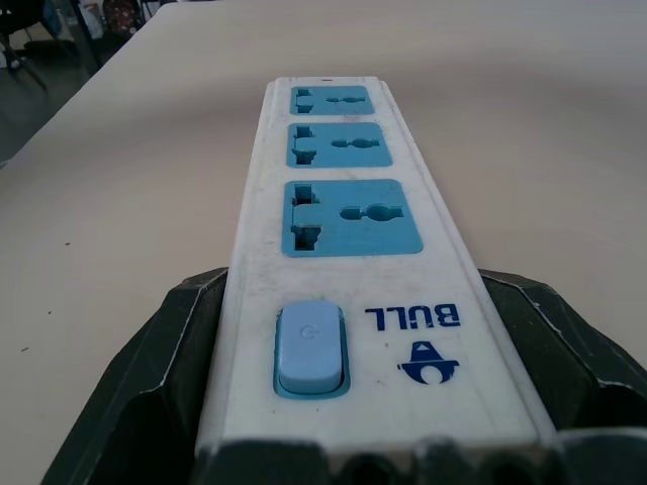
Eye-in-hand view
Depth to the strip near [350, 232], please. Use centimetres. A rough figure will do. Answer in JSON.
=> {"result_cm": 9}
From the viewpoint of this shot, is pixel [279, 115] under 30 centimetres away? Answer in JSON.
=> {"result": true}
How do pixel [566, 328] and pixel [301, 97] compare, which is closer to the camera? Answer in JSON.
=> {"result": "pixel [566, 328]"}
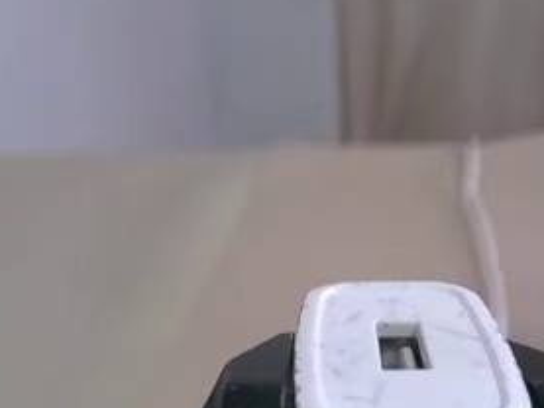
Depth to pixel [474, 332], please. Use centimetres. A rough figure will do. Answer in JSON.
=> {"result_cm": 8}
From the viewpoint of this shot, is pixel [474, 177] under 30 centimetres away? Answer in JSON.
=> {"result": false}
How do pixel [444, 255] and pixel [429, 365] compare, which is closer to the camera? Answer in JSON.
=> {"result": "pixel [429, 365]"}
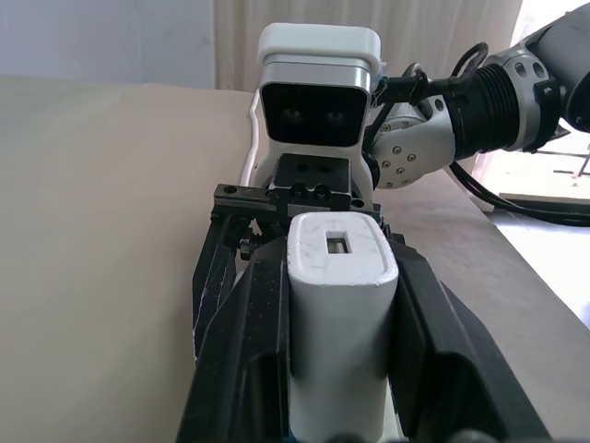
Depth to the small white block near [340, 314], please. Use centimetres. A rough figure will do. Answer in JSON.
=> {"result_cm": 7}
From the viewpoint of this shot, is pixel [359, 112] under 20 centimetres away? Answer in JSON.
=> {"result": true}
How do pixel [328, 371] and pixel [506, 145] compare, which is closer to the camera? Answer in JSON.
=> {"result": "pixel [328, 371]"}
